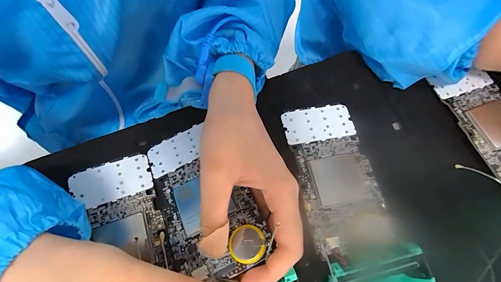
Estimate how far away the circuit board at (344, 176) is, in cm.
21.7
